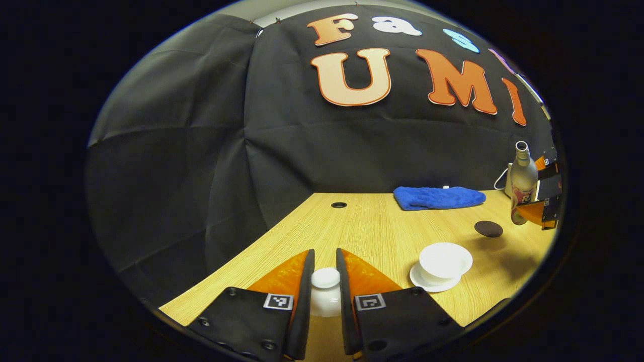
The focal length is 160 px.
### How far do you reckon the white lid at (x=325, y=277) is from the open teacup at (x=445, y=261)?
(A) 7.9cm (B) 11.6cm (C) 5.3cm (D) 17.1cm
(D) 17.1cm

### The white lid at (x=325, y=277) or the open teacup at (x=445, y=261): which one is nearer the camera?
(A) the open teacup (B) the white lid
(B) the white lid

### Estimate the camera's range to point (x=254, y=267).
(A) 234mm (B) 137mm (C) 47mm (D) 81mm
(A) 234mm

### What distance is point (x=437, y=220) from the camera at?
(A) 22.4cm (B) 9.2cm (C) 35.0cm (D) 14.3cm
(C) 35.0cm

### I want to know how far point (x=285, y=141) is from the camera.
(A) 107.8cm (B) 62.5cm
(B) 62.5cm

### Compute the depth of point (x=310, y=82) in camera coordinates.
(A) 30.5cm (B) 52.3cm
(B) 52.3cm

